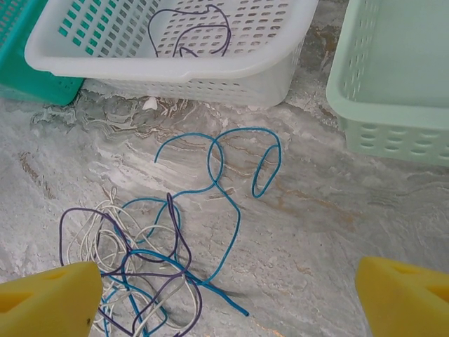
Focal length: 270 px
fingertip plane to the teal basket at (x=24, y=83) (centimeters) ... 25
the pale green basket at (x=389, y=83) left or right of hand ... right
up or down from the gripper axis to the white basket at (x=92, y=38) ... up
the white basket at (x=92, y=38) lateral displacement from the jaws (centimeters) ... 14 left
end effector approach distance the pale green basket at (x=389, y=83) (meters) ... 0.15
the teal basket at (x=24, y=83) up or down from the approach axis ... up
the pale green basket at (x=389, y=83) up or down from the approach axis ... up
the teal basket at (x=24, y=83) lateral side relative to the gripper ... left
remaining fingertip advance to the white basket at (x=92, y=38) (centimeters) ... 25
